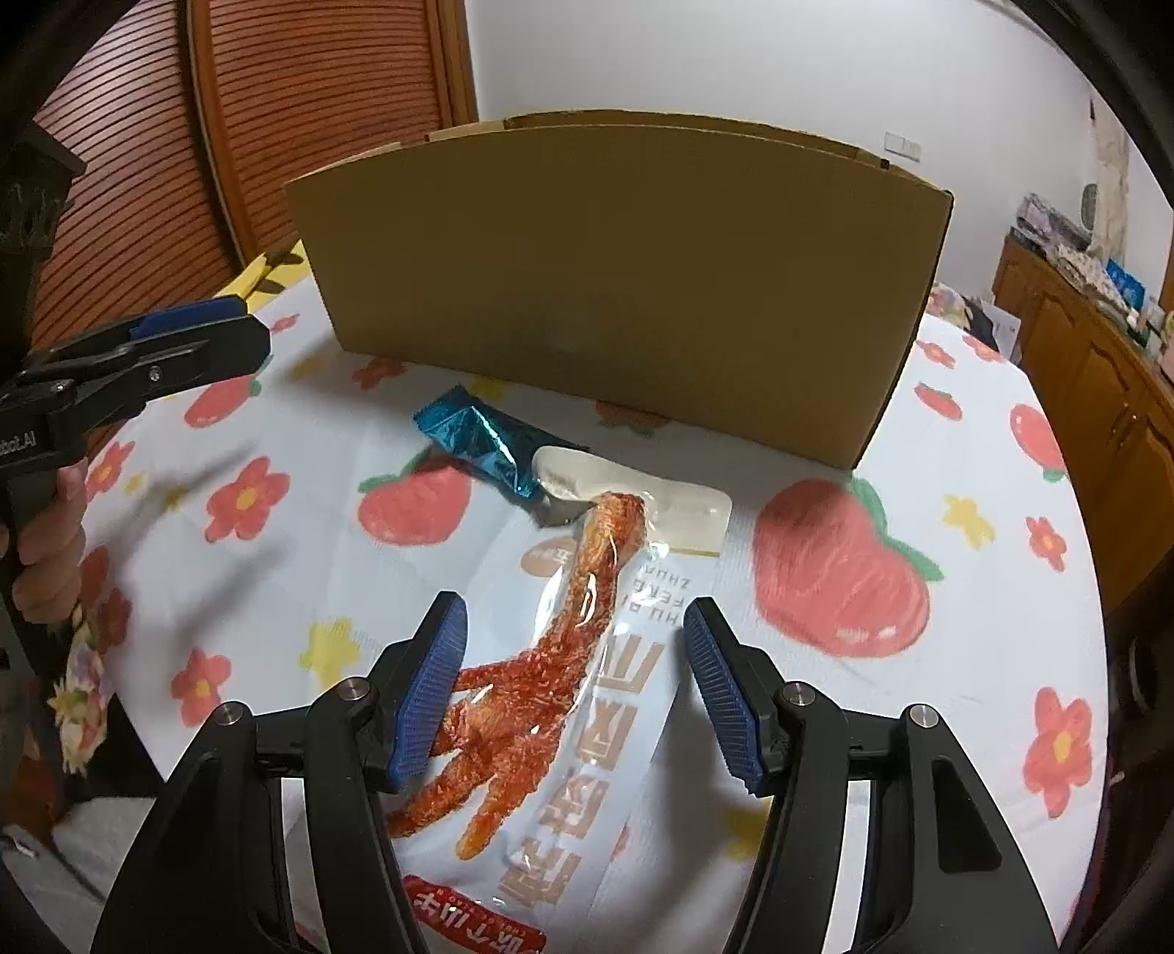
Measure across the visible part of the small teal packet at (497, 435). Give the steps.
True size ≈ 2.6 cm
Edges: (480, 471), (508, 415)
Apparent size = √((508 − 480)² + (471 − 415)²) = 63 px
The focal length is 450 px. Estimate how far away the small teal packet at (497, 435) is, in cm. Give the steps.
Depth = focal length × true size / apparent size = 450 × 2.6 / 63 = 18.6 cm
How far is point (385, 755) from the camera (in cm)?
6.2
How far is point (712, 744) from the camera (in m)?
0.107
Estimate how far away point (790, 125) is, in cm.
127.0
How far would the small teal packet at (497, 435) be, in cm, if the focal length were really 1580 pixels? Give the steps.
Depth = focal length × true size / apparent size = 1580 × 2.6 / 63 = 65.2 cm
